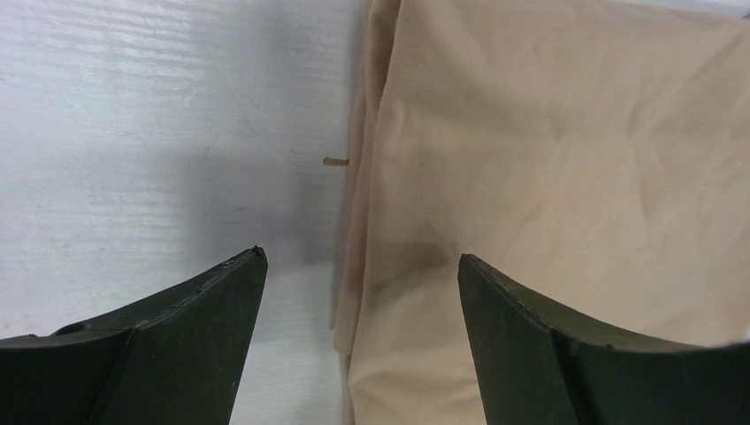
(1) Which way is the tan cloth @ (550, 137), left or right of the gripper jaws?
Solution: right
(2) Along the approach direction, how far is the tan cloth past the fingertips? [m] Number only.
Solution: 0.056
